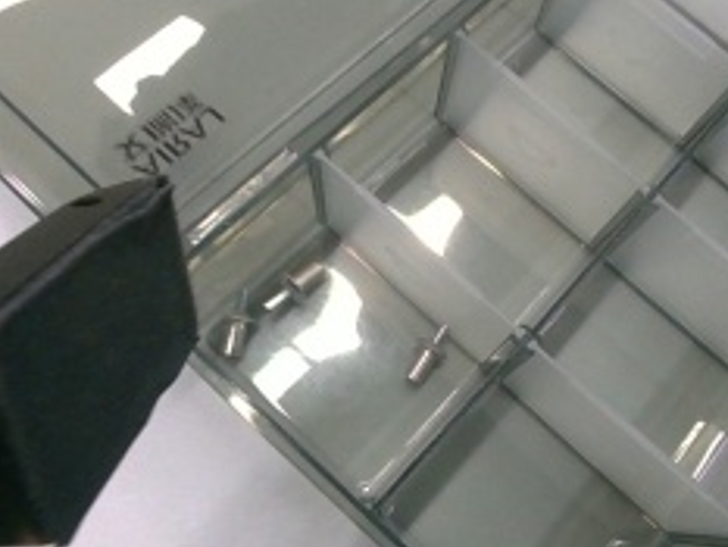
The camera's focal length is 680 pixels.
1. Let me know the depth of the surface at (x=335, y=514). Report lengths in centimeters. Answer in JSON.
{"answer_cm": 17}
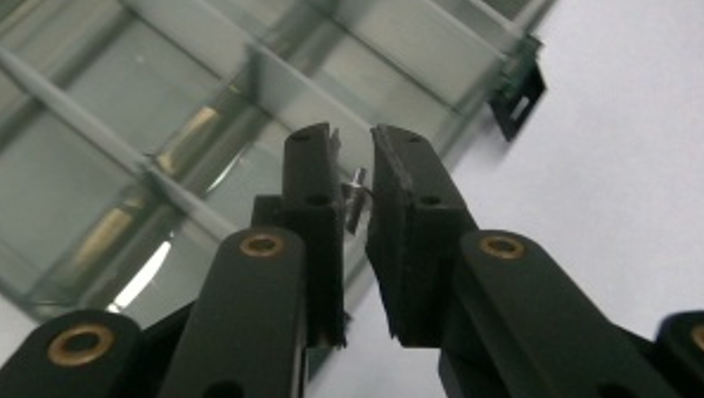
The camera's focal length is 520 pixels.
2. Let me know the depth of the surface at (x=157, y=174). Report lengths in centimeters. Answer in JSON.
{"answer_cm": 14}
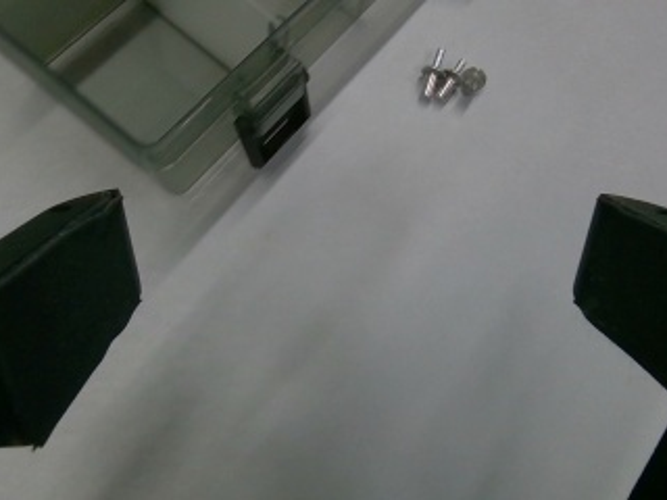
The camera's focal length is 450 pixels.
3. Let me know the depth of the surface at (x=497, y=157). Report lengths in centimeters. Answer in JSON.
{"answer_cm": 17}
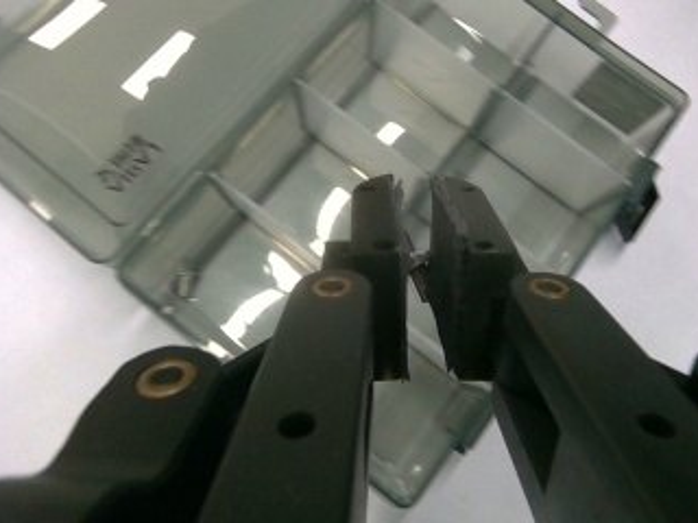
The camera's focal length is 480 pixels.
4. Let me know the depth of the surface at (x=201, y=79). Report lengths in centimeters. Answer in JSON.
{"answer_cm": 22}
